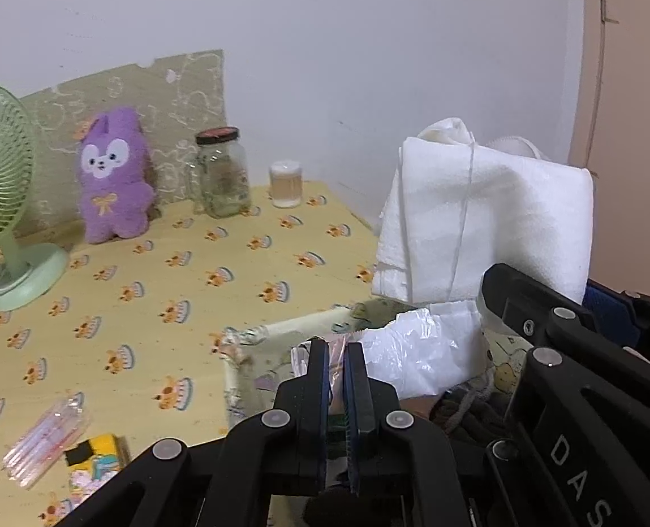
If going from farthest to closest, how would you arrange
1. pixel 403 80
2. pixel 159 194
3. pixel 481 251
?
pixel 403 80 → pixel 159 194 → pixel 481 251

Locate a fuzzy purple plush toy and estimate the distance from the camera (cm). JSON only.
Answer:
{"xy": [115, 176], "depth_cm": 46.3}

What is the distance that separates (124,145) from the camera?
46.9cm

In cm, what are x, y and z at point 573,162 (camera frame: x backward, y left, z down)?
(-88.8, -80.7, -32.9)

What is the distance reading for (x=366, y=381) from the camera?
9.5 centimetres

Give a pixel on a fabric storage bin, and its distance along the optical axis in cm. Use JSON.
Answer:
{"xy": [249, 362], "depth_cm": 20.5}

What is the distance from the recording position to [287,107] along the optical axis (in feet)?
1.995

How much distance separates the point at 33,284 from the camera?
0.379 m

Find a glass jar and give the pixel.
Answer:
(222,173)

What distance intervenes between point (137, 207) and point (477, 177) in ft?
1.729

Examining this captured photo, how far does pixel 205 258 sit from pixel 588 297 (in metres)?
0.440

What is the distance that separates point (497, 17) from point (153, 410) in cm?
100.8

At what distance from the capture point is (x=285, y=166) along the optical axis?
0.555 metres

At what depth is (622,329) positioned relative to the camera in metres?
0.084

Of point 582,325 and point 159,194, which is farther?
point 159,194

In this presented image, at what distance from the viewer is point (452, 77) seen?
2.251ft

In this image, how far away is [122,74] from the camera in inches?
18.17

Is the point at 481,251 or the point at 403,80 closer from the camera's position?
the point at 481,251

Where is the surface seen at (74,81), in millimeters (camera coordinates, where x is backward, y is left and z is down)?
(-426, 439, -316)

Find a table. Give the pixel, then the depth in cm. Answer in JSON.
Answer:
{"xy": [146, 295], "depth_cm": 38.7}

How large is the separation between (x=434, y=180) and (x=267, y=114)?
55.9cm

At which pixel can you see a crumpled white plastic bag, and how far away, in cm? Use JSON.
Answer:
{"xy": [410, 351], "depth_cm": 12.9}
